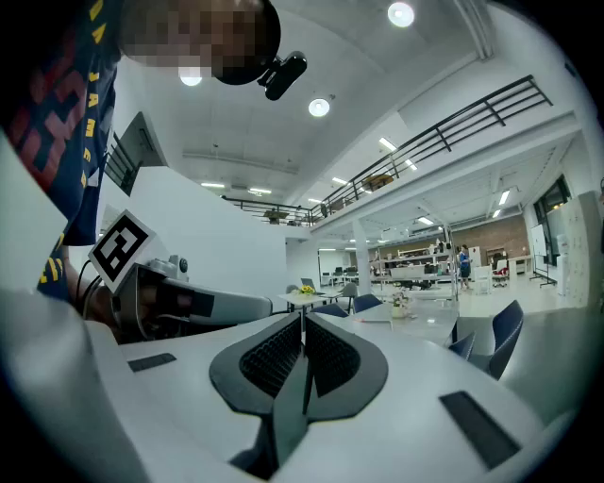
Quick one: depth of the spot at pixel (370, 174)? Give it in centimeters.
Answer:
357.6 centimeters
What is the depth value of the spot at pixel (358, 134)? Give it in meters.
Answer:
3.529 meters
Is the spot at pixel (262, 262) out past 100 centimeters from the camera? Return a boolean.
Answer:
true
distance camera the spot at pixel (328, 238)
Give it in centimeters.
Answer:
621.2 centimeters
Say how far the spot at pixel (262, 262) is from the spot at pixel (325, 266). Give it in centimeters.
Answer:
387.4 centimeters
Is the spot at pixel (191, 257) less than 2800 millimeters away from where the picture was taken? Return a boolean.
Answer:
true
